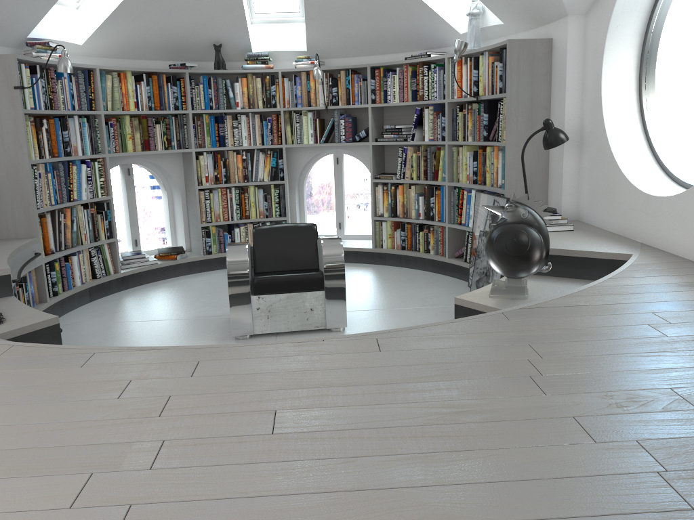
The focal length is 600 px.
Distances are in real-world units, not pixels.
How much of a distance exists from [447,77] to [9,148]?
3.65 meters

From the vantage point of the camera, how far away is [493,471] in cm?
133

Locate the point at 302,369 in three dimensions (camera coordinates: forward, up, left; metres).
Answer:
(1.93, -0.41, 0.14)

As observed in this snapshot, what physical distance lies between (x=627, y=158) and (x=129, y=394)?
11.3ft

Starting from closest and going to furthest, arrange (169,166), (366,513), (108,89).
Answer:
(366,513) < (108,89) < (169,166)

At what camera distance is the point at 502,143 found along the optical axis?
476 cm

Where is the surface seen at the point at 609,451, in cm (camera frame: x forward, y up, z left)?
(139, -49, -61)

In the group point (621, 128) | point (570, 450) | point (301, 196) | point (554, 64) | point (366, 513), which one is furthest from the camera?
point (301, 196)

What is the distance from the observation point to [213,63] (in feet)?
20.8

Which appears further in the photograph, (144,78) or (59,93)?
(144,78)

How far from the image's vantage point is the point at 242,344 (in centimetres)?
217

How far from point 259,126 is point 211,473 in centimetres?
530

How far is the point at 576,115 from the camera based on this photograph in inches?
173

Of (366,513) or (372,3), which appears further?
(372,3)

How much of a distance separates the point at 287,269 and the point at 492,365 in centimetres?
284

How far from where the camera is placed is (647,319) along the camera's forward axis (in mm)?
2279

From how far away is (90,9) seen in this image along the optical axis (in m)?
5.26

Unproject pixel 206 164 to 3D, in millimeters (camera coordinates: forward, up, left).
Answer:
(6181, 801, 1447)

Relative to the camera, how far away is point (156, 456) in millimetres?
1444

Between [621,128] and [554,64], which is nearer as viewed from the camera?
[621,128]

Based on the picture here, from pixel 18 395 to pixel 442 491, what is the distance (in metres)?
1.31

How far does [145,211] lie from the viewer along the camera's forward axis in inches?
971

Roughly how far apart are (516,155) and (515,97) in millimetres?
444
